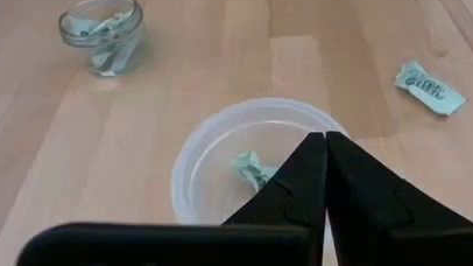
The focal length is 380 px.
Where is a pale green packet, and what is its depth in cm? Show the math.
Location: (429, 90)
Edge pixels: (401, 70), (458, 108)
Apparent span = sqrt((458 - 401)**2 + (108 - 70)**2) = 69 px
Physical span ~ 5.6 cm
Depth = focal length * physical span / apparent span = 380 * 5.6 / 69 = 30.8 cm
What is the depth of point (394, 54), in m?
0.353
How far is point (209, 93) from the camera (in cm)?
32.9
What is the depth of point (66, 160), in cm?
28.6
